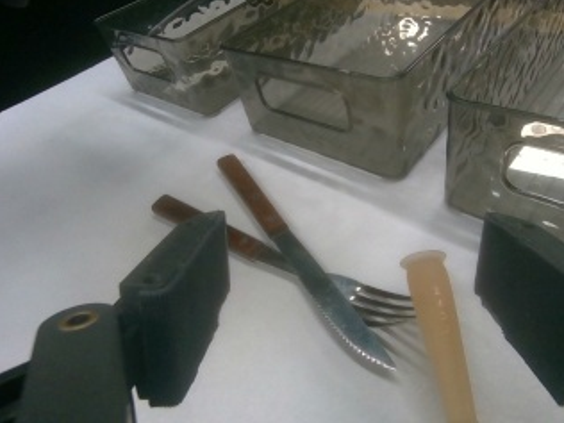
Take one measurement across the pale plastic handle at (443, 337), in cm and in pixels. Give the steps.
Actual span ≈ 1.4 cm
Edge pixels: (424, 341), (459, 334)
Span in pixels = √((459 − 424)² + (341 − 334)²) = 36 px
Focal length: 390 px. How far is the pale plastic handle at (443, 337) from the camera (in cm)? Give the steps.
Distance = focal length × actual span ÷ span in pixels = 390 × 1.4 ÷ 36 = 15.2 cm
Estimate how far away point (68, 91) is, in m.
0.475
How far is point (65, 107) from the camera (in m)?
0.444
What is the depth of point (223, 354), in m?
0.198
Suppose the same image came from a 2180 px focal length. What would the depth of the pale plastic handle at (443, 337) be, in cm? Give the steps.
Distance = focal length × actual span ÷ span in pixels = 2180 × 1.4 ÷ 36 = 84.8 cm
